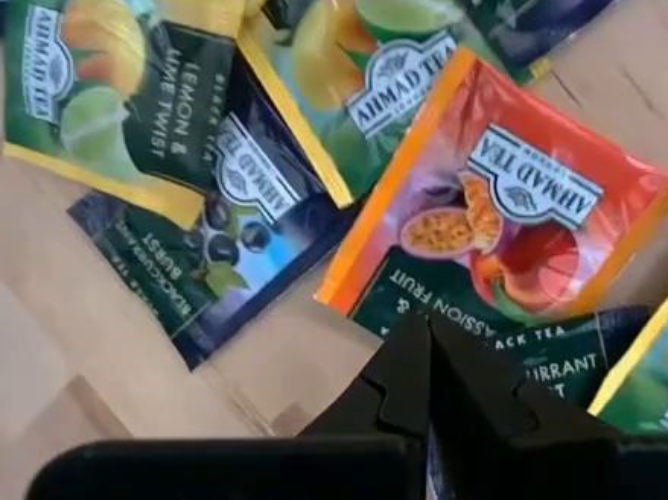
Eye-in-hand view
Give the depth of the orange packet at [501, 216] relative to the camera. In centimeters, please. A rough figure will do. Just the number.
12
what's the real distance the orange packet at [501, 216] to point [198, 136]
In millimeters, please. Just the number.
87
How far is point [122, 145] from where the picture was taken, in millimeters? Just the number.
152
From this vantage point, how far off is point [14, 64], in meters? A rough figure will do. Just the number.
0.16
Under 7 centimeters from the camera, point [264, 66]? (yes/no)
no
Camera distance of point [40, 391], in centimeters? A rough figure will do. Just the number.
19
